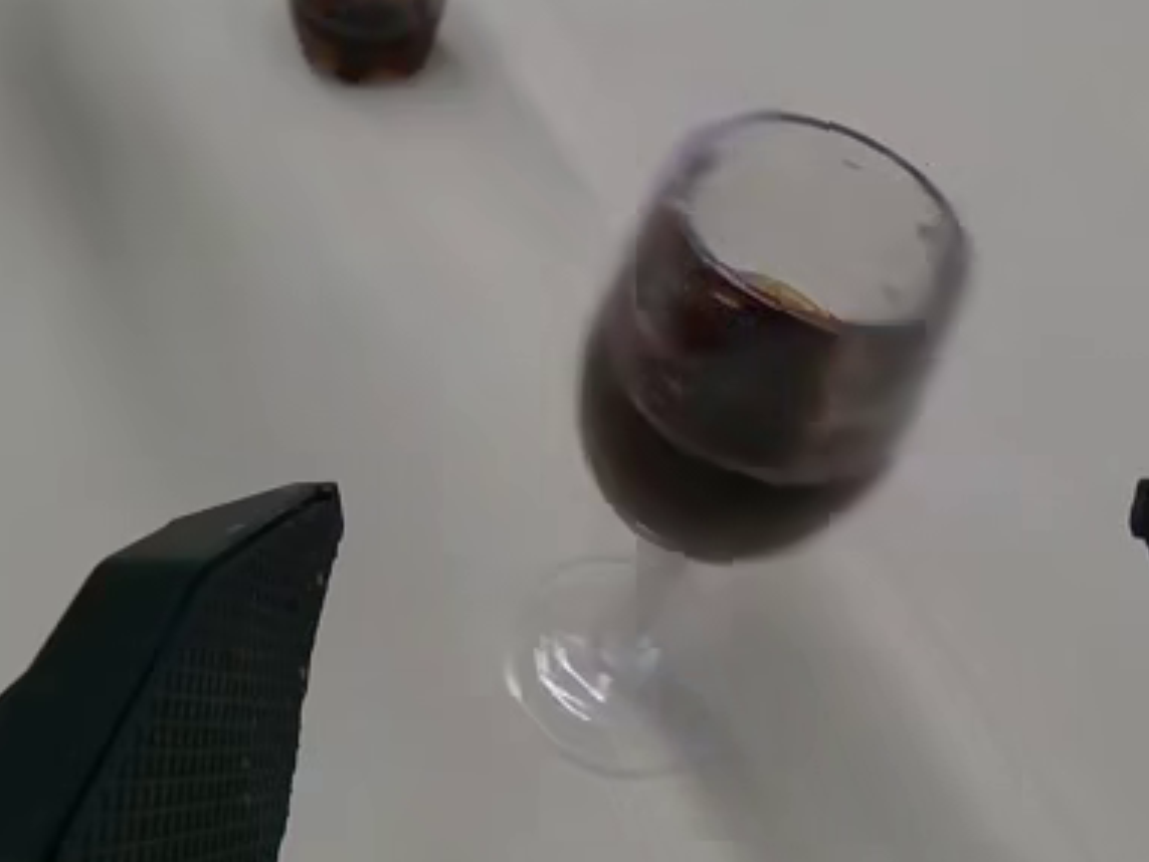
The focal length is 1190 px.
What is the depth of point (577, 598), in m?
0.35
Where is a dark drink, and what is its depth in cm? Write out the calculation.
Pixel: (366, 1)
Endpoints: (291, 10), (441, 10)
Span in pixels = 441 - 291 = 150 px
Physical span ≈ 5.8 cm
Distance = focal length * physical span / span in pixels = 1190 * 5.8 / 150 = 46.0 cm
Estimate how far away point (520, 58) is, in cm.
51.0
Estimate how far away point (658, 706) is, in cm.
33.5
